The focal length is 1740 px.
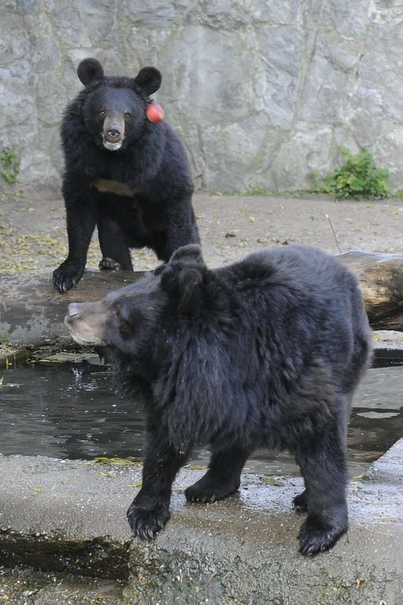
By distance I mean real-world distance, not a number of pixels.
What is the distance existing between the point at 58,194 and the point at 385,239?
520cm

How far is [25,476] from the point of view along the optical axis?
663 cm

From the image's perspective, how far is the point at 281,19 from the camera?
21.1 metres

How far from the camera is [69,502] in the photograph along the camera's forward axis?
20.0 feet

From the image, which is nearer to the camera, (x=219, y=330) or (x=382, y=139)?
(x=219, y=330)

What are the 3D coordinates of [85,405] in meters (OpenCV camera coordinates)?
(-0.66, 0.58, 9.87)

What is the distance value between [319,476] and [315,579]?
326 mm

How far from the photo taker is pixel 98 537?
19.3ft

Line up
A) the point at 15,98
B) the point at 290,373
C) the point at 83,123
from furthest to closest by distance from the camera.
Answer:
the point at 15,98 → the point at 83,123 → the point at 290,373

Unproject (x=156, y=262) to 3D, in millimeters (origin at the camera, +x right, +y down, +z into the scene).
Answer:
(-415, -371, 16235)

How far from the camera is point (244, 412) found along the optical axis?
5.50m

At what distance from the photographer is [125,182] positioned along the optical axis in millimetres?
10970

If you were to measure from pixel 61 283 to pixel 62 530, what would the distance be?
210 inches

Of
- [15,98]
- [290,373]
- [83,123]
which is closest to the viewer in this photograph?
[290,373]

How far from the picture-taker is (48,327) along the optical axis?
11.3m

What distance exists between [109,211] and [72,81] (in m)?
9.83

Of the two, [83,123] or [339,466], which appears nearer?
[339,466]

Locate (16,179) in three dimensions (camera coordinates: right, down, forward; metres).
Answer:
(-2.25, -1.50, 21.14)

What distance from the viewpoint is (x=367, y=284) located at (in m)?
10.2

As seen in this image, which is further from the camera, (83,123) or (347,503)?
(83,123)

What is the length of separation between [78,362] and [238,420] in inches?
251

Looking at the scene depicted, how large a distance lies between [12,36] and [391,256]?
37.5ft

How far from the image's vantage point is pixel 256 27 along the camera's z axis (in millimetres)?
21162
